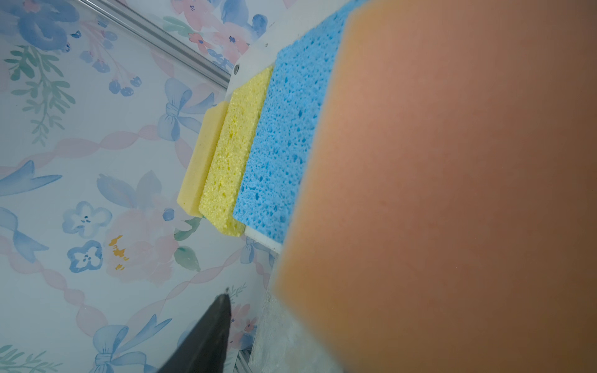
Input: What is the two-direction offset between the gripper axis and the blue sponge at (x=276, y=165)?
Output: 0.2 centimeters left and 4.3 centimeters up
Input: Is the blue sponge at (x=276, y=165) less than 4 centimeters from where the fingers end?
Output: no
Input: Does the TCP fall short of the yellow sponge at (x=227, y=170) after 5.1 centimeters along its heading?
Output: yes
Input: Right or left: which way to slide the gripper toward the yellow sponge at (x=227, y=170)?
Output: left
